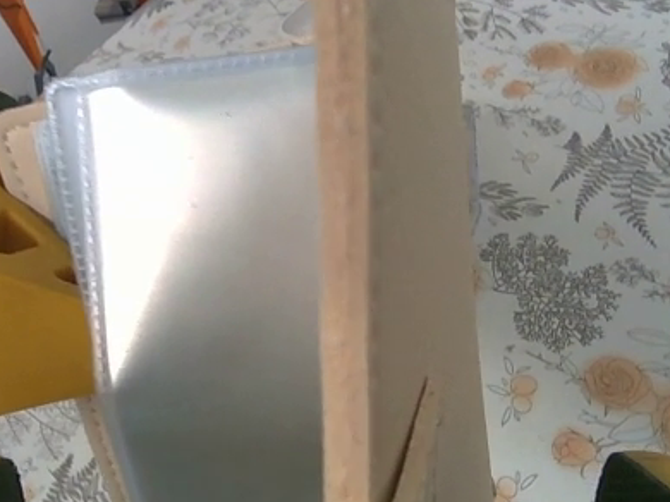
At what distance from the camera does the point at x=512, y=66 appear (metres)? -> Somewhere near 0.489 m.
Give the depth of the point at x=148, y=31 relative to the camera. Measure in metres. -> It's 0.686 m away.
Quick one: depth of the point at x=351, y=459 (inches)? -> Roughly 2.6 in from the viewpoint.
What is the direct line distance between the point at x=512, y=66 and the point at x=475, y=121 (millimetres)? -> They're about 58 mm apart.
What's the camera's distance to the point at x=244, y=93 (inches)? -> Approximately 3.9 in.
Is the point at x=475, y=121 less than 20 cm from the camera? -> No
